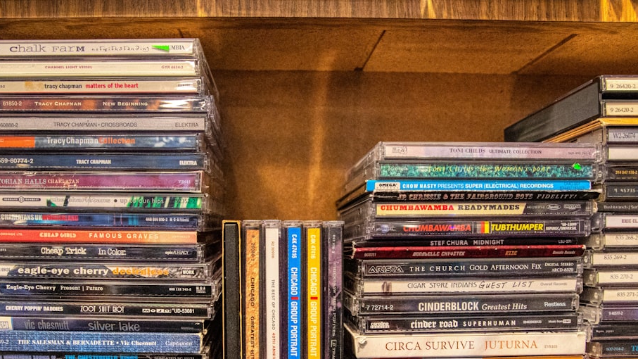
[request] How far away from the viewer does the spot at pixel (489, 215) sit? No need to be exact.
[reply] roughly 267 millimeters
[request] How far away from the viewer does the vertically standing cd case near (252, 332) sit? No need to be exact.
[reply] roughly 265 millimeters
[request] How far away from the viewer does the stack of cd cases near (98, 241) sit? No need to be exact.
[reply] roughly 269 millimeters
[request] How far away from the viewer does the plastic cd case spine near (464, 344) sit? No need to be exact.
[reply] roughly 268 millimeters
